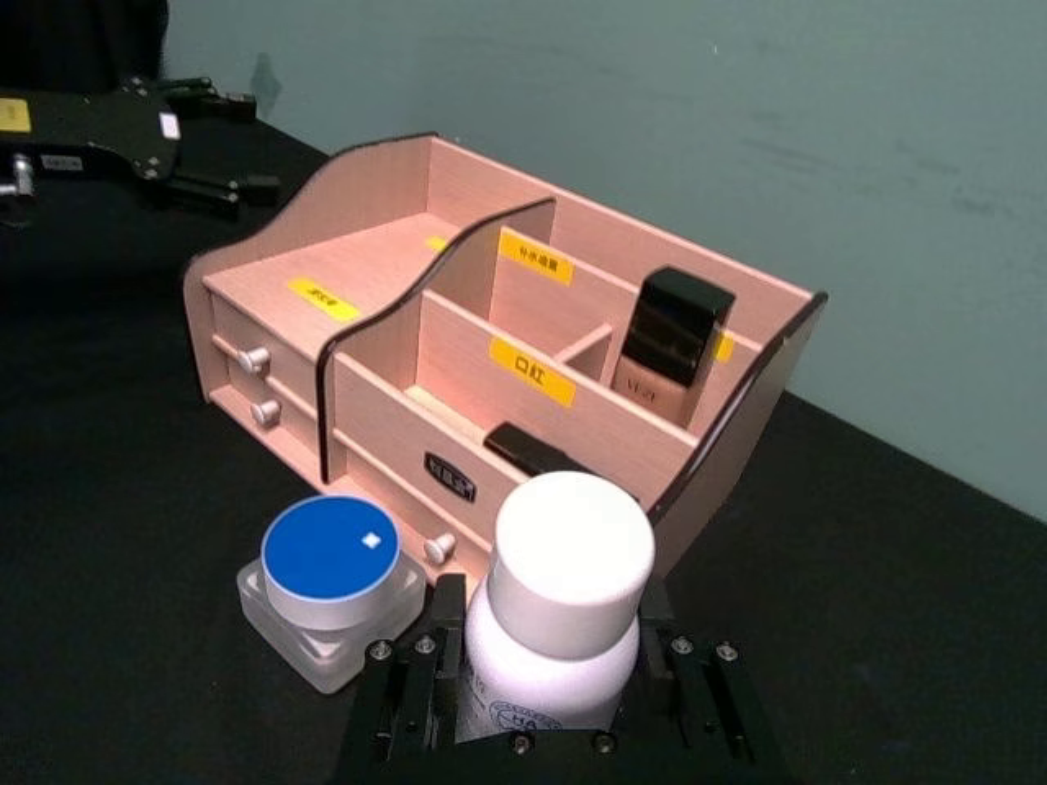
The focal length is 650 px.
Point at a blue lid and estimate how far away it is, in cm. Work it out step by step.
Location: (332, 547)
Edge pixels: (262, 547), (398, 547)
Span in pixels = 398 − 262 = 136 px
Physical span ≈ 5.3 cm
Distance from the camera = focal length × physical span ÷ span in pixels = 650 × 5.3 ÷ 136 = 25.3 cm
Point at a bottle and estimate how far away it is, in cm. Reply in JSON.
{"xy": [550, 620], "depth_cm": 12.7}
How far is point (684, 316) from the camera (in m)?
0.278
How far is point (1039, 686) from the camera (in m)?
0.317
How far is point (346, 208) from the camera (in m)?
0.407
